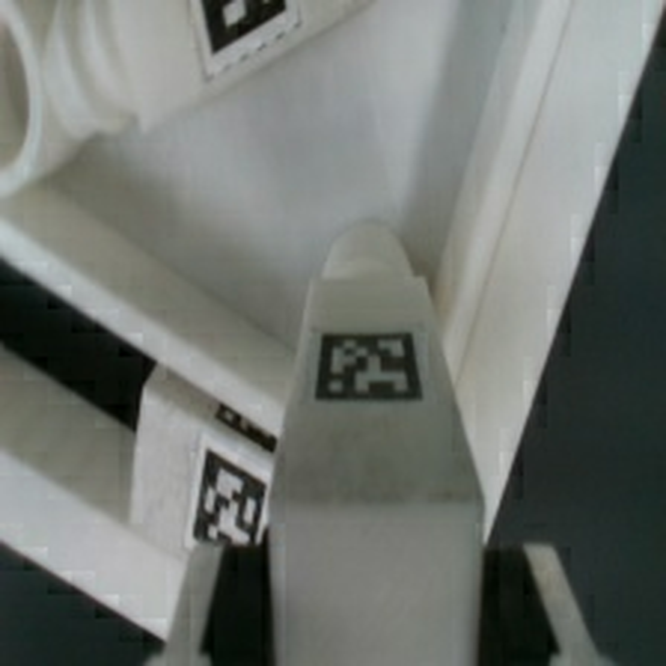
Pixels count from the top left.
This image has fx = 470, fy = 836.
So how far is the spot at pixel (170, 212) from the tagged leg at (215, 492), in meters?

0.055 meters

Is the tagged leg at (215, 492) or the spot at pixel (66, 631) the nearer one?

the tagged leg at (215, 492)

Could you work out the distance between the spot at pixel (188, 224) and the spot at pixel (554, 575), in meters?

0.126 meters

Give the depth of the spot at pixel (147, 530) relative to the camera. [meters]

0.151 meters

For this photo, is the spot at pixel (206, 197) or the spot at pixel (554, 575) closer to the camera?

the spot at pixel (554, 575)

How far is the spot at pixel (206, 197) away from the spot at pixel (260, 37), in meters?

0.048 meters

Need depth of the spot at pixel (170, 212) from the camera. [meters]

0.158 meters

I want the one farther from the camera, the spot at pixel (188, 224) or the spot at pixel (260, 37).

the spot at pixel (188, 224)

